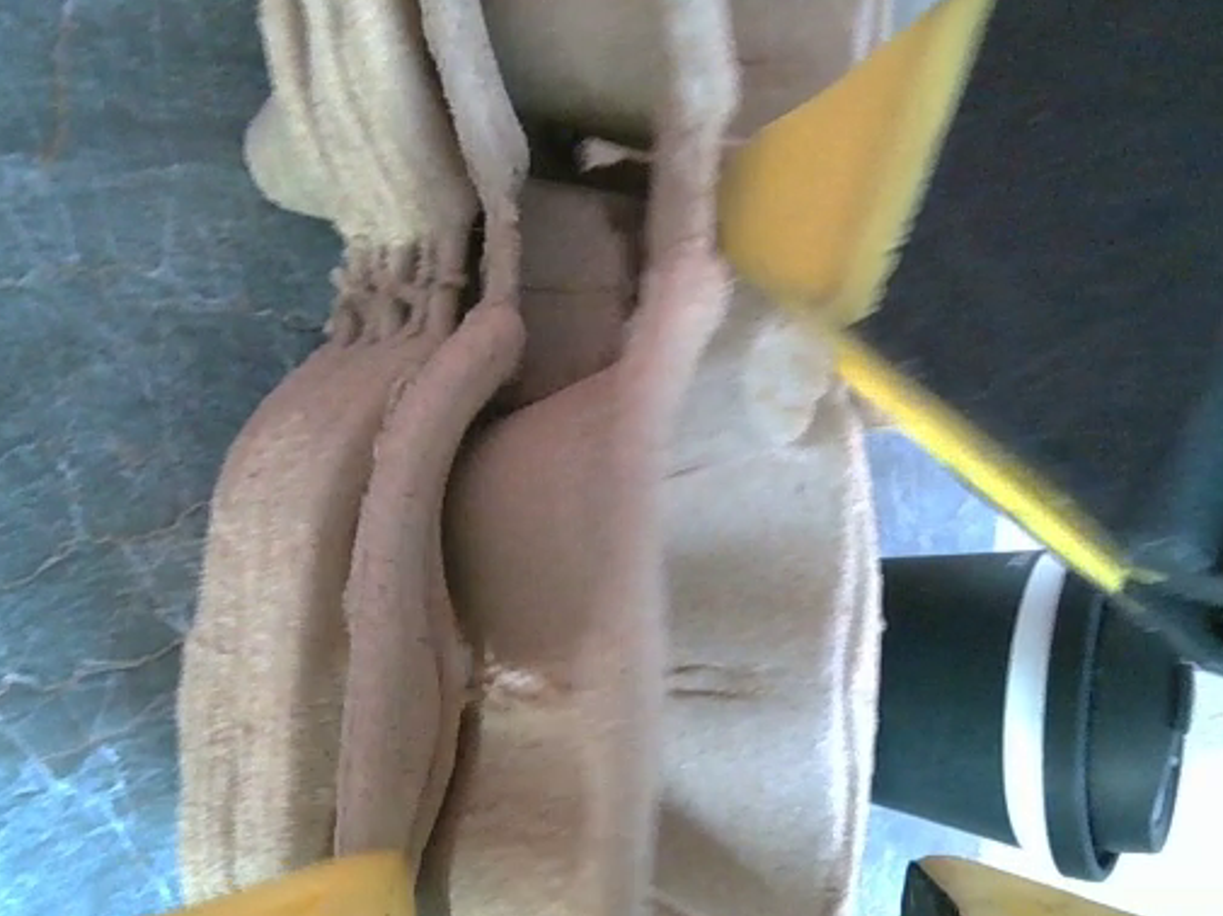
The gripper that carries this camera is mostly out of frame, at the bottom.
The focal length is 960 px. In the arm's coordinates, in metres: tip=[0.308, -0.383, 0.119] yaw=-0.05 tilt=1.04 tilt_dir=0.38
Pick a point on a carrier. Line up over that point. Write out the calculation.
Carrier: pixel (611, 653)
Going straight down, the gripper lands at: (122, 756)
Gap right in the picture: about -0.008 m (as if seen from straight overhead; perspective puts the point's pixel right of the landing spot)
Gap up in the picture: about 0.028 m
Picture right, in the arm's axes = (cos(yaw), sin(yaw)) = (cos(-0.05), sin(-0.05)) = (0.999, -0.050)
Picture up, in the arm's axes = (-sin(yaw), cos(yaw)) = (0.050, 0.999)
Move = gap right * picture right + gap up * picture up = -0.008 * (0.999, -0.050) + 0.028 * (0.050, 0.999) = (-0.007, 0.028) m
Goal = tip + move = (0.308, -0.383) + (-0.007, 0.028) = (0.301, -0.355) m
Distance to move = sqrt((-0.007)^2 + 0.028^2) = 0.029 m
Lined up to begin with (within 0.02 m)? 0.029 >= 0.02, so no
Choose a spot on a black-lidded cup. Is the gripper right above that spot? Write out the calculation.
Black-lidded cup: pixel (1023, 725)
Going straight down, the gripper lands at: (122, 756)
Gap right in the picture: about 0.153 m
Gap up in the picture: about -0.016 m (as if seen from straight overhead; perspective puts the point's pixel above the landing spot)
Picture right, in the arm's axes = (cos(yaw), sin(yaw)) = (cos(-0.05), sin(-0.05)) = (0.999, -0.050)
Picture up, in the arm's axes = (-sin(yaw), cos(yaw)) = (0.050, 0.999)
Move = gap right * picture right + gap up * picture up = 0.153 * (0.999, -0.050) + (-0.016) * (0.050, 0.999) = (0.152, -0.024) m
Goal = tip + move = (0.308, -0.383) + (0.152, -0.024) = (0.460, -0.407) m
Distance to move = sqrt(0.152^2 + (-0.024)^2) = 0.154 m
Lined up (within 0.02 m)? 0.154 >= 0.02, so no
